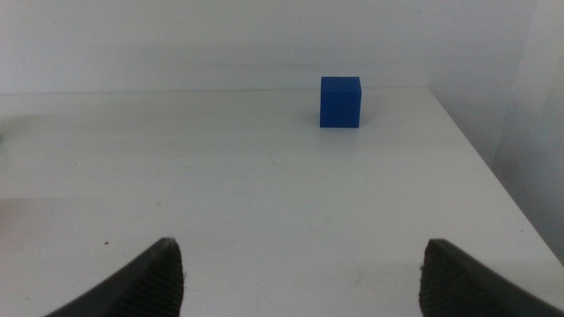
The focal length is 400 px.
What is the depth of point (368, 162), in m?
0.44
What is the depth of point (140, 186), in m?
0.42
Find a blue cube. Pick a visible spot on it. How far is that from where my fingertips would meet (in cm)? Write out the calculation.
Where the fingertips would meet: pixel (300, 267), depth: about 11.9 cm
Blue cube: pixel (341, 91), depth: about 48.8 cm
Forward = object depth - fingertip depth = 48.8 - 11.9 = 36.9 cm
Right of the fingertips: about 7.3 cm
Down from the fingertips: about -11.7 cm
Total distance = sqrt(forward^2 + right^2 + down^2) = sqrt(36.9^2 + 7.3^2 + (-11.7)^2) = 39.4 cm
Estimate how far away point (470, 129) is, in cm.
67.0
